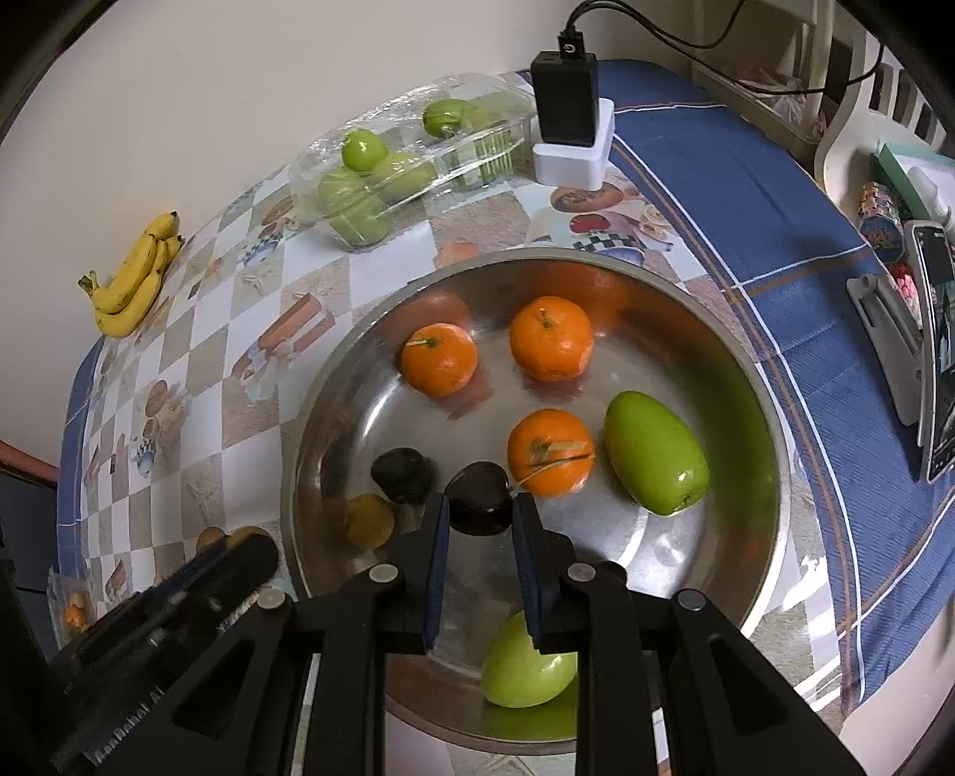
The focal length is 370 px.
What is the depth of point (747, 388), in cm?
12.7
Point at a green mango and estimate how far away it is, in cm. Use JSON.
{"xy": [656, 452], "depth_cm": 12.7}
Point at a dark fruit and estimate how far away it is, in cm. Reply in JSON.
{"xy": [480, 504], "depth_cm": 12.4}
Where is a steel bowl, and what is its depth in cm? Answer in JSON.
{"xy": [770, 418], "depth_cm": 11.8}
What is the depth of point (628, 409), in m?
0.140
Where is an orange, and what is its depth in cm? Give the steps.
Position in the image: (550, 452)
Endpoints: (551, 408), (551, 497)
Size in the image = 497 - 408 = 89 px
True size ≈ 3.6 cm
Depth = focal length * true size / size in the image = 370 * 3.6 / 89 = 15.0 cm
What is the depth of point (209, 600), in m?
0.084
